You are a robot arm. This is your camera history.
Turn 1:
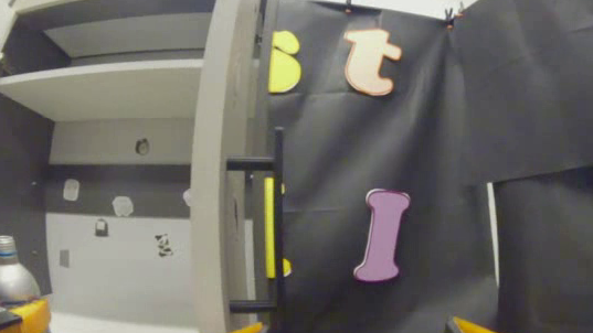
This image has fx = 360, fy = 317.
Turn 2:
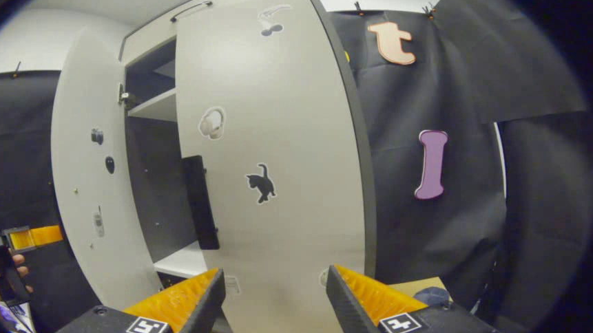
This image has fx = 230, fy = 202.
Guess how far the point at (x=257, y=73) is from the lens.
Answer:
29 centimeters.
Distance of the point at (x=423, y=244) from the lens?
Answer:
76 centimeters.
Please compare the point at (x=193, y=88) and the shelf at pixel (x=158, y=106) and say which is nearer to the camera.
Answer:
The point at (x=193, y=88).
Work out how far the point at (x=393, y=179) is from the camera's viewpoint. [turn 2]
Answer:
77 centimeters.
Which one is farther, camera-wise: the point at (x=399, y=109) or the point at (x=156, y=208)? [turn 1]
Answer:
The point at (x=399, y=109).
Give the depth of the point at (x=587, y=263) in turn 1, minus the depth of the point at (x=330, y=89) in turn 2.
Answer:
25 centimeters.
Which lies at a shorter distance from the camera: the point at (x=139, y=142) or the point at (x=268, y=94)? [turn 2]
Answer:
The point at (x=268, y=94).
